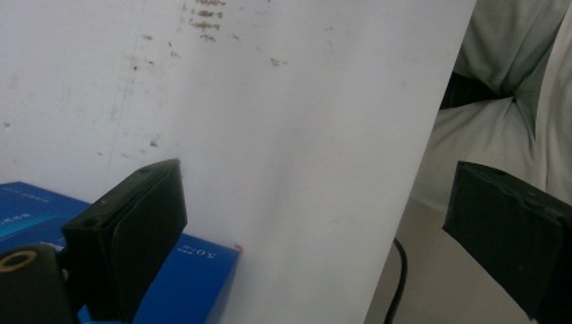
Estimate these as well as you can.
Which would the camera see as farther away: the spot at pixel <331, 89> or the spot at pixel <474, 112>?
The spot at pixel <474, 112>.
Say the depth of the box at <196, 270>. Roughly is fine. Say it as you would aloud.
Two hundred forty-six millimetres.
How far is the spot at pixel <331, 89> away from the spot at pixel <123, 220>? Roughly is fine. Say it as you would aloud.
Two hundred forty-two millimetres.
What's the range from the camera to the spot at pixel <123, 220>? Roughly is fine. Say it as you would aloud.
Sixty-five millimetres.
